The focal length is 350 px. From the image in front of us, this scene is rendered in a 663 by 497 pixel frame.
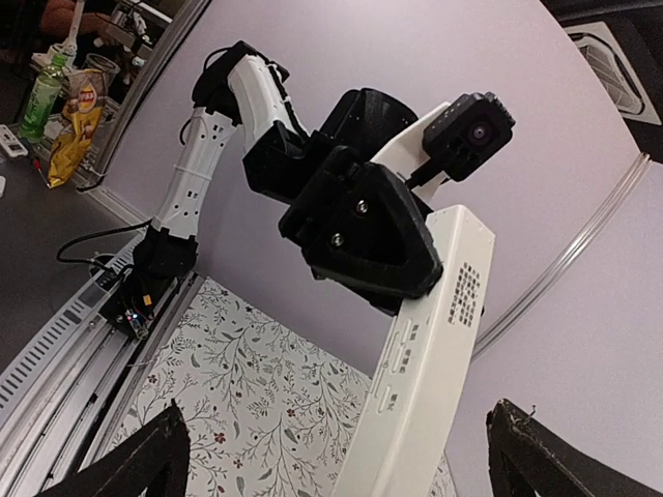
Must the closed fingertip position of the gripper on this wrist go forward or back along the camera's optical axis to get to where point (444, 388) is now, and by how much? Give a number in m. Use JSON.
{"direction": "forward", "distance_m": 0.022}

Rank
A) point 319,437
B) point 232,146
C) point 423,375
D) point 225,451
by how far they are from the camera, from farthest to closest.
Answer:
point 232,146, point 319,437, point 225,451, point 423,375

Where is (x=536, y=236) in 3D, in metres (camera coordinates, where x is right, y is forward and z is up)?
(0.500, 0.774, 0.024)

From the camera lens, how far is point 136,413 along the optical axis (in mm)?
378

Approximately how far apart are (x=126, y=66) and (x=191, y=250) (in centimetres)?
58.2

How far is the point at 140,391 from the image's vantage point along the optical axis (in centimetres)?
40.9

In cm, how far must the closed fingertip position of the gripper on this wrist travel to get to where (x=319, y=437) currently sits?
55.5

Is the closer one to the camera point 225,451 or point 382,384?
point 382,384

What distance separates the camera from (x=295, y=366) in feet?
2.274

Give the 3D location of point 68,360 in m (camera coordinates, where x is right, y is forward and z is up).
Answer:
(-0.347, 0.358, -0.151)

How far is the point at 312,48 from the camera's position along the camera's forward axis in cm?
59.4

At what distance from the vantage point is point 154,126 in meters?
0.636

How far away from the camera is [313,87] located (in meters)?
0.626

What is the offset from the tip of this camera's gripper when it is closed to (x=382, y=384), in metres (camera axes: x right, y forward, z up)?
(0.017, 0.028, 0.002)

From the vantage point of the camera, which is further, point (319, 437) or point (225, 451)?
point (319, 437)

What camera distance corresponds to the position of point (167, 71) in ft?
1.940

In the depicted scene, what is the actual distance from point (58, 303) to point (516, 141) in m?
0.899

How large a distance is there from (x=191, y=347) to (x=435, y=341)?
0.524 m

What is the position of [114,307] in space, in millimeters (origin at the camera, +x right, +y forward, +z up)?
(-341, 474, -95)

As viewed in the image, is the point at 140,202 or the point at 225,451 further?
the point at 140,202

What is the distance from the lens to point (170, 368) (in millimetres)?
479

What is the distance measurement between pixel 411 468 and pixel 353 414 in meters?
0.642

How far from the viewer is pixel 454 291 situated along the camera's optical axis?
12.7 centimetres

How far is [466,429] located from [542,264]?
46.3 cm

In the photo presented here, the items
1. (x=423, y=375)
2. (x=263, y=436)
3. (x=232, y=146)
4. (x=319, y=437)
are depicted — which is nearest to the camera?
(x=423, y=375)

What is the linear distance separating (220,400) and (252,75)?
46.9cm

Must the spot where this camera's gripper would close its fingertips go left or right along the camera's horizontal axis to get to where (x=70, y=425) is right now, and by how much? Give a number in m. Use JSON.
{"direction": "left", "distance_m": 0.308}
